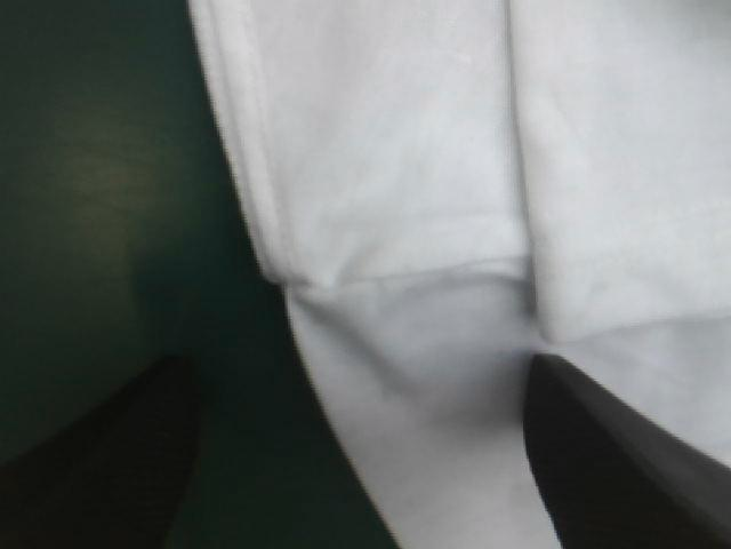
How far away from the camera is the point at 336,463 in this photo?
0.132 m

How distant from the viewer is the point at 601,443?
8.8 centimetres

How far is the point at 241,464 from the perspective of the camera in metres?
0.131

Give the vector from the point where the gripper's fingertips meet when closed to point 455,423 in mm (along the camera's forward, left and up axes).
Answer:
(5, -19, -8)

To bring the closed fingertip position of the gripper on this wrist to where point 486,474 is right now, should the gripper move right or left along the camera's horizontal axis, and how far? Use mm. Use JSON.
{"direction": "right", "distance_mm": 27}

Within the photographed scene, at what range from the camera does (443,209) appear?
0.109 m

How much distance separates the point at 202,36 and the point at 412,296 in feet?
0.202

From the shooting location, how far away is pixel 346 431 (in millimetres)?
126

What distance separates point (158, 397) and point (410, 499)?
0.066 metres

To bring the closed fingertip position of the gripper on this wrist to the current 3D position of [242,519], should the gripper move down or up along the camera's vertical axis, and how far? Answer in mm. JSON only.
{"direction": "down", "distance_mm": 34}

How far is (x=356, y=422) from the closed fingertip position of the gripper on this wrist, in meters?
0.010

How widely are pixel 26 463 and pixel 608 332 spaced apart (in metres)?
0.105

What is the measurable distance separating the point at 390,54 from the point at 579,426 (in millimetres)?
72

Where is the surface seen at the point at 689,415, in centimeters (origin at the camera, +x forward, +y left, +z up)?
(12.7, -7.3, -3.8)

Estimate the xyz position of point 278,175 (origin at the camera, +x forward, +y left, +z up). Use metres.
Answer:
(0.106, 0.016, 0.013)

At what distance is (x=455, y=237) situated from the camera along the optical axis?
11.0cm

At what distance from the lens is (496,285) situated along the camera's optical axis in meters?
0.114

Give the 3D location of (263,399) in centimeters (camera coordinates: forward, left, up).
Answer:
(12.6, 2.2, -3.4)

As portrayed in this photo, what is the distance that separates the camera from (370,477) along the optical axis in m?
0.131

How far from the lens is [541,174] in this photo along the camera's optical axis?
0.350ft

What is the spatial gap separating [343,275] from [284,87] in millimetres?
37

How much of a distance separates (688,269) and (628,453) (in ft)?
0.143
